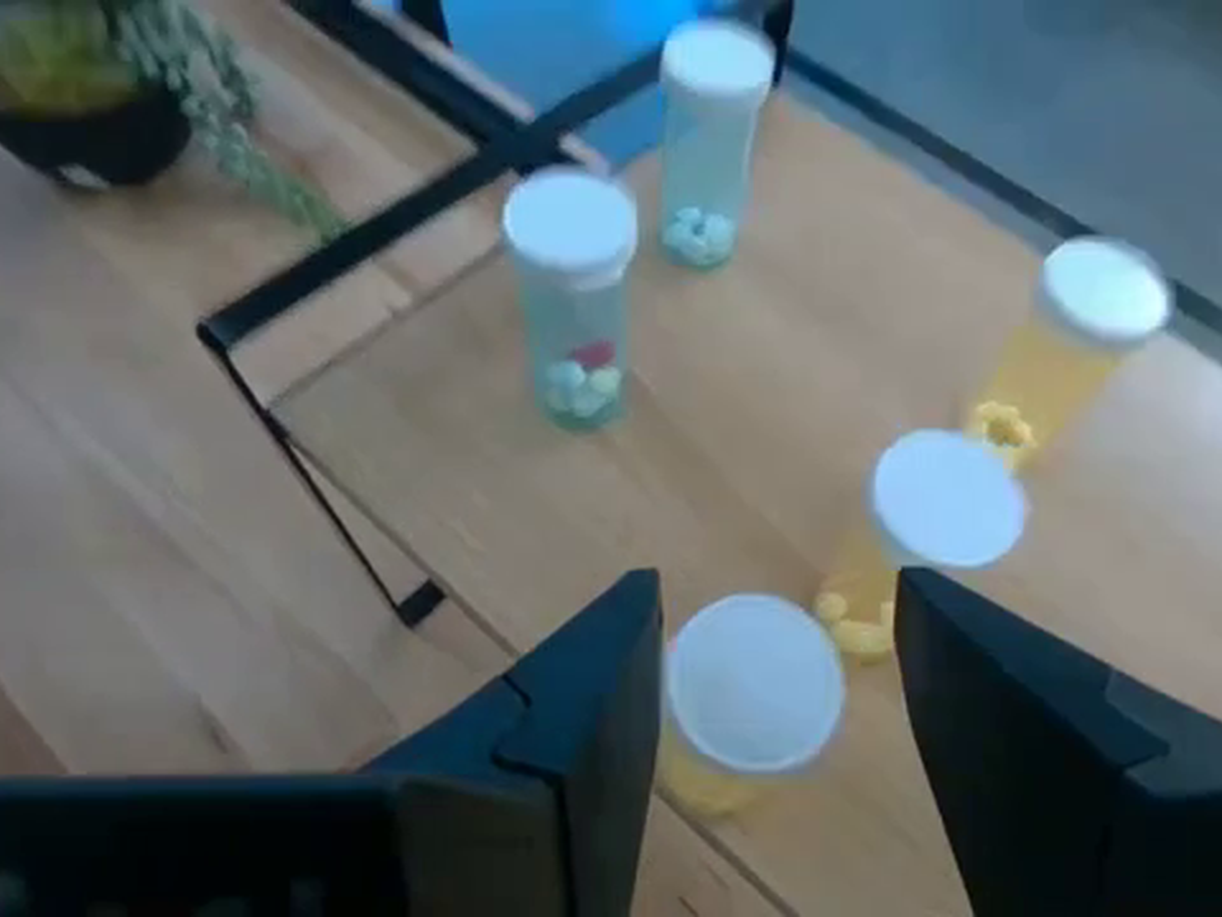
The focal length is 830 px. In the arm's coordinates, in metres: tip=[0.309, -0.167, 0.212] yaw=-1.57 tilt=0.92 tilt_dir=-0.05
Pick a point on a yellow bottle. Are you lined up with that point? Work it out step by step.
Yellow bottle: pixel (754, 689)
Spot straight below the gripper: (775, 645)
Gap right in the picture ≈ -0.003 m
Gap up in the picture ≈ -0.006 m
Picture right, in the arm's axes = (cos(yaw), sin(yaw)) = (cos(-1.57), sin(-1.57)) = (0.001, -1.000)
Picture up, in the arm's axes = (-sin(yaw), cos(yaw)) = (1.000, 0.001)
Move = gap right × picture right + gap up × picture up = -0.003 × (0.001, -1.000) + (-0.006) × (1.000, 0.001) = (-0.006, 0.003) m
Goal = tip + move = (0.309, -0.167) + (-0.006, 0.003) = (0.303, -0.164) m
Distance to move = √((-0.006)² + 0.003²) = 0.007 m
Lined up (within 0.02 m)? 0.007 < 0.02, so yes
